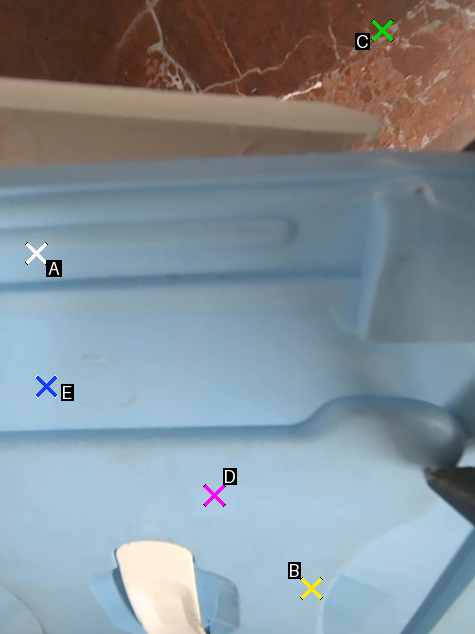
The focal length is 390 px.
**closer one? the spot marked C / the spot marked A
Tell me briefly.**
Looks like the spot marked A.

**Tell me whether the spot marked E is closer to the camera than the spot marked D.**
yep

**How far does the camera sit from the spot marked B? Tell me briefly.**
14.7 cm.

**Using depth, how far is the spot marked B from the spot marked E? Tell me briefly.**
~12.7 cm

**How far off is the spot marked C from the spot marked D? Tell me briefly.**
~21.7 cm

